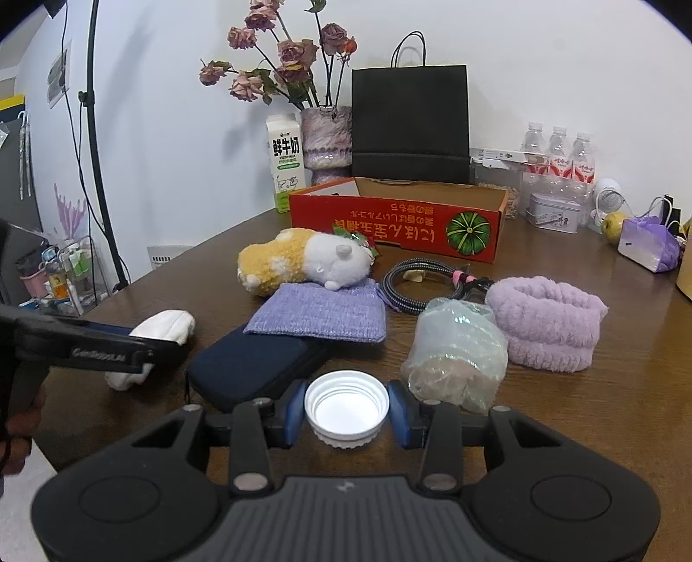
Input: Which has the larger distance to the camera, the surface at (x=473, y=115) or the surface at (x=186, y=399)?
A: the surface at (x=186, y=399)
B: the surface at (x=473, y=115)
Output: B
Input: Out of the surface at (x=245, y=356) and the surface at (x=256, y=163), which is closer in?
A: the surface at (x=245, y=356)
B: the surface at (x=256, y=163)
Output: A
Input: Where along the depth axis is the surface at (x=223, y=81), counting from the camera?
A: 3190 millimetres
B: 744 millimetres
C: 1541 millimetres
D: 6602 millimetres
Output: B
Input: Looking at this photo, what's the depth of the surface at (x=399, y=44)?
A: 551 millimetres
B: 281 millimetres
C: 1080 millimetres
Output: A
